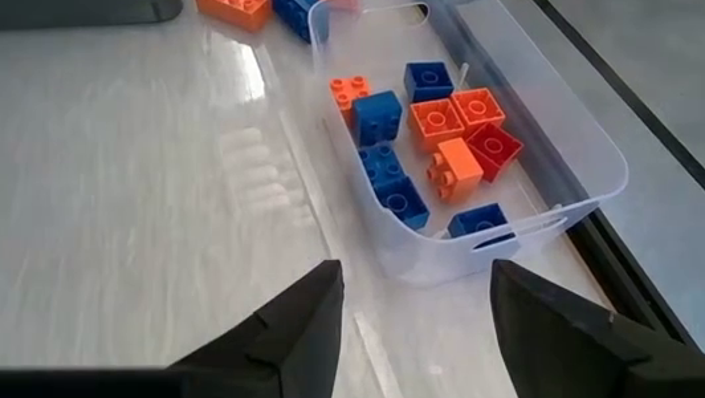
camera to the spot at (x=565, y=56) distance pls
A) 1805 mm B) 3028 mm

A)

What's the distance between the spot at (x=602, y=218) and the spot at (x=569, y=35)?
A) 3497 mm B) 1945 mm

B)

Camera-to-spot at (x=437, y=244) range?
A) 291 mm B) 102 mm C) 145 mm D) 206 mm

D)

